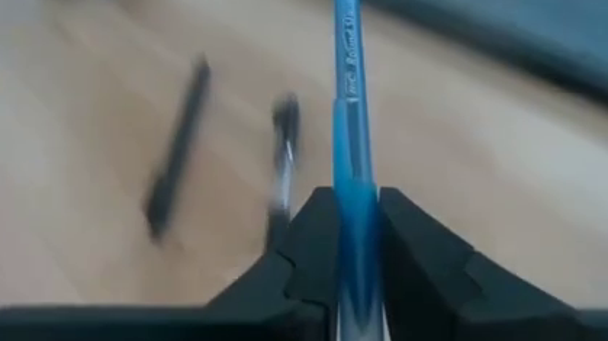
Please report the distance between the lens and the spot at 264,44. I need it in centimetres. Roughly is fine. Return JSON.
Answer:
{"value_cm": 35}
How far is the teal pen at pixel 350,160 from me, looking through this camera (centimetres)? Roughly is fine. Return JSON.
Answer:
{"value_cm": 10}
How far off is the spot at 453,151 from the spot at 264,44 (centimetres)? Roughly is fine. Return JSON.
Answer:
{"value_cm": 16}
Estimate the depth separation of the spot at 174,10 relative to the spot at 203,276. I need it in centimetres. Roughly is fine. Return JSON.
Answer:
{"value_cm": 17}
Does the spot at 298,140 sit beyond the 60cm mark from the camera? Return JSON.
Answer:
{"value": false}
